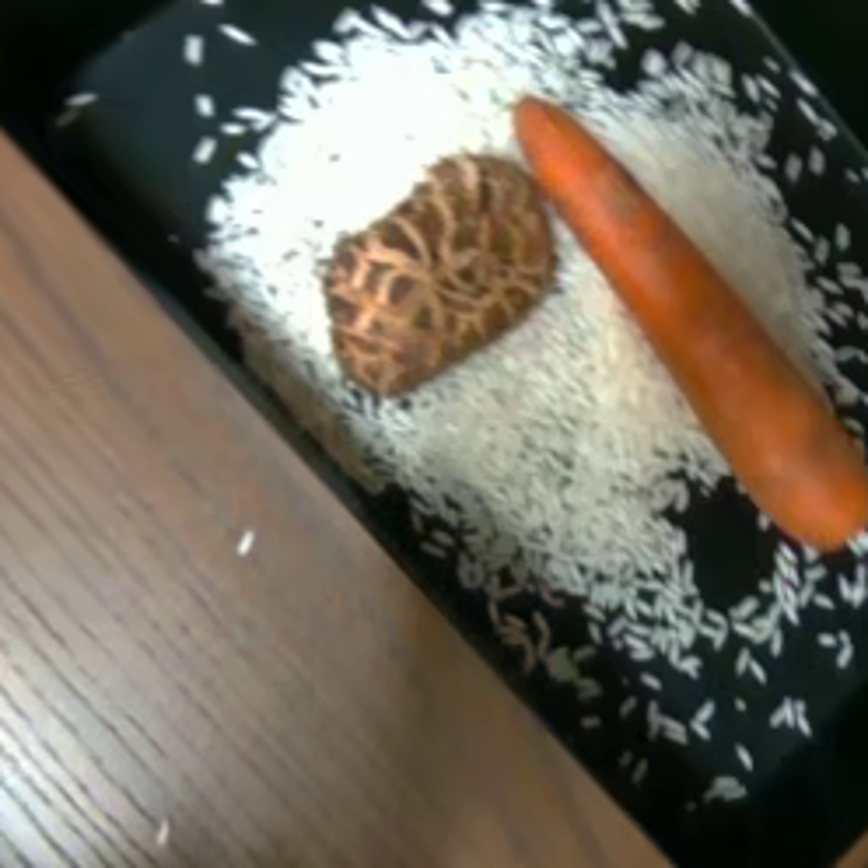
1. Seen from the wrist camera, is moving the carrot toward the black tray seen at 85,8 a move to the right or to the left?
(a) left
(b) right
a
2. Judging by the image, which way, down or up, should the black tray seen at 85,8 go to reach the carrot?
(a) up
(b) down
b
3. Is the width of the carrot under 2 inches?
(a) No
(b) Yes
b
